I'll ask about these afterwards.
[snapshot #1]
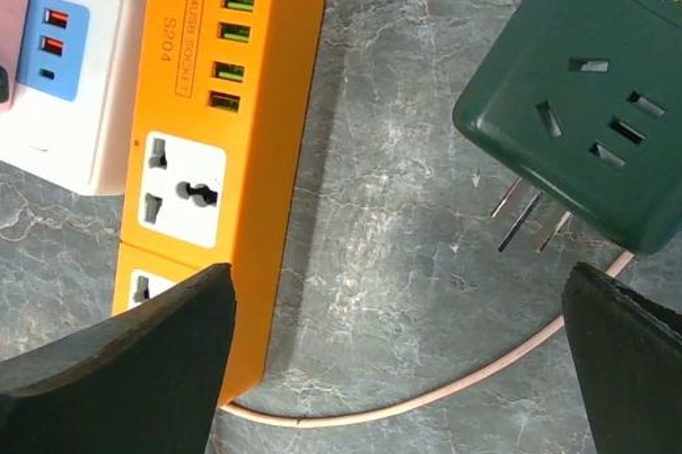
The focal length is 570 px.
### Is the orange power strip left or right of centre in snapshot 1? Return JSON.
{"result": "left"}

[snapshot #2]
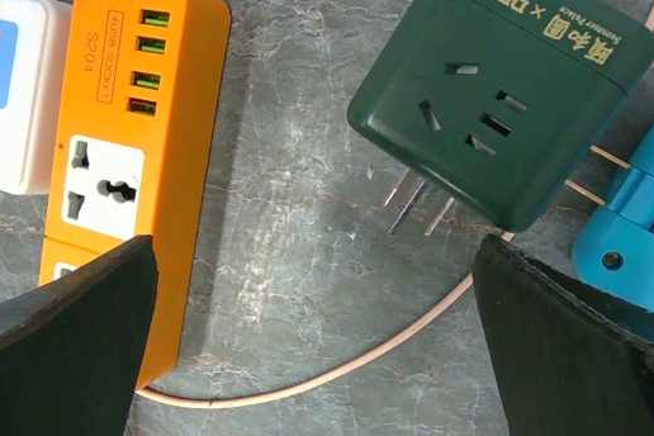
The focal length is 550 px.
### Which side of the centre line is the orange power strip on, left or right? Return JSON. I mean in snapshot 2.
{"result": "left"}

